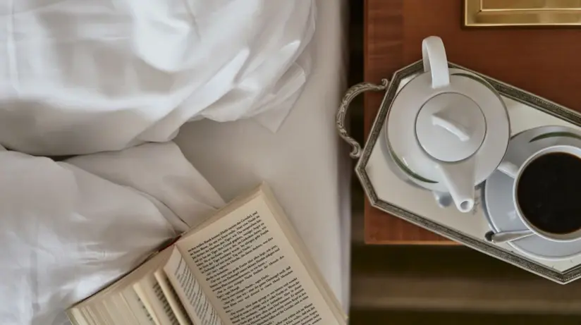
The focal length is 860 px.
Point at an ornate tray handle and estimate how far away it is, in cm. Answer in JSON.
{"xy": [345, 106], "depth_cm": 96.4}
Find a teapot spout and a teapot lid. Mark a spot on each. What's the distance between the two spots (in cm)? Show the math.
Teapot spout: at (460, 182), depth ≈ 85.2 cm
Teapot lid: at (450, 127), depth ≈ 83.8 cm
Gap across the image ≈ 5.6 cm
Depth gap = 85.2 − 83.8 = 1.4 cm
Total distance = √(gap across the image² + depth gap²) = √(5.6² + 1.4²) = 5.8 cm
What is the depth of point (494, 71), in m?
0.964
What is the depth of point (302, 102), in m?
0.977
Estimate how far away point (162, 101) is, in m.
0.882
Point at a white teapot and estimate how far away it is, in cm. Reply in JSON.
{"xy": [447, 127], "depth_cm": 84.1}
